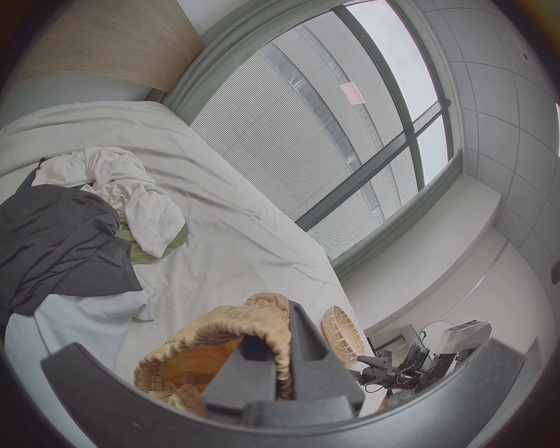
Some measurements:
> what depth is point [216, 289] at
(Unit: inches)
Looks like 12.2 in.
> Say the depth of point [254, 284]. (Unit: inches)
Maybe 16.6 in.
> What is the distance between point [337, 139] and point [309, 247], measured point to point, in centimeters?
My estimate is 96.9 cm.
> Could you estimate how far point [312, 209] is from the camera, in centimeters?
About 151.9 cm from the camera.
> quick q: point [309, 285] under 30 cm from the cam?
No
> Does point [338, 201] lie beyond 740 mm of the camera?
Yes
